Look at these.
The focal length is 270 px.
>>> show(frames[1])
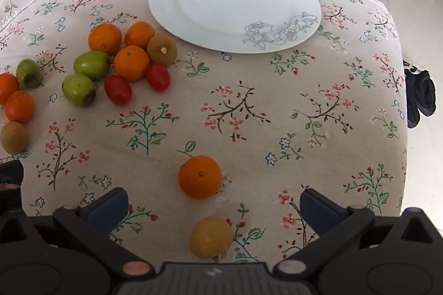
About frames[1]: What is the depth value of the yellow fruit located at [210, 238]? approx. 15.5 cm
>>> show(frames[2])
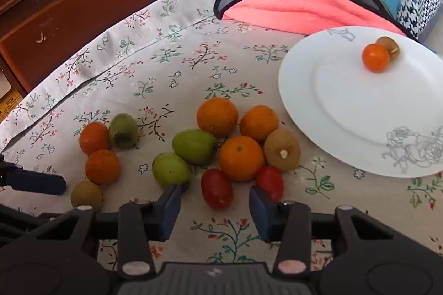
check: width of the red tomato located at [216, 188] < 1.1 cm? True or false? false
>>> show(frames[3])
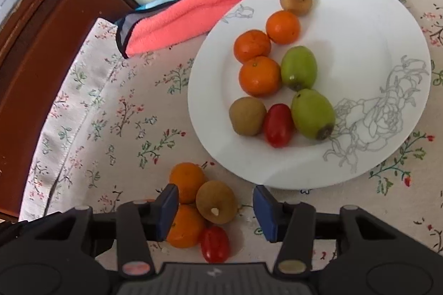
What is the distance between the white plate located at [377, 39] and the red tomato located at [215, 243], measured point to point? approx. 19.3 cm
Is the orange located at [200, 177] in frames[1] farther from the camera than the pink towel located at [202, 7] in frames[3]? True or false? false
